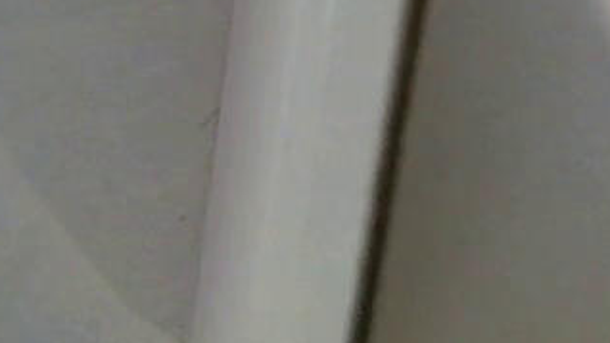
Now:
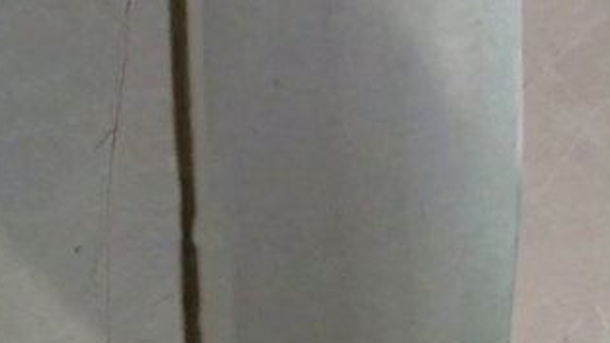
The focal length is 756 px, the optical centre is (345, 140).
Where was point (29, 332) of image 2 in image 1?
[142, 289]
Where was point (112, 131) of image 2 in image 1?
[216, 111]
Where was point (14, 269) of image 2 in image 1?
[132, 232]
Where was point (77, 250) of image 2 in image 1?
[184, 217]
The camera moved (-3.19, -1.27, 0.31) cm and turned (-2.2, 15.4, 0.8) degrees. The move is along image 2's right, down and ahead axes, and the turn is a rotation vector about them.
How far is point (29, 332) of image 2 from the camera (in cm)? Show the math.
Same point in image 1: (142, 289)
Lens distortion: small
Corrected for the turn = (142, 289) rotated by (2.2, -15.4, -0.8) degrees = (-94, 279)
Disparity in x = -94 - 29 = -123 px
Pixels from centre = -94 - 345 = -439 px
Depth = (focal length · move right - pixels from centre · move ahead) / disparity = (756 · (-3.19) - (-439) · 0.31) / (-123) = (-2411.64 - (-136.09)) / (-123) = -2275.55 / (-123) = 18.5 cm
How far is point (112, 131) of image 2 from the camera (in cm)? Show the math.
Same point in image 1: (216, 111)
Lens distortion: small
Corrected for the turn = (216, 111) rotated by (2.2, -15.4, -0.8) degrees = (-10, 81)
Disparity in x = -10 - 112 = -122 px
Pixels from centre = -10 - 345 = -355 px
Depth = (focal length · move right - pixels from centre · move ahead) / disparity = (756 · (-3.19) - (-355) · 0.31) / (-122) = (-2411.64 - (-110.05)) / (-122) = -2301.59 / (-122) = 18.9 cm
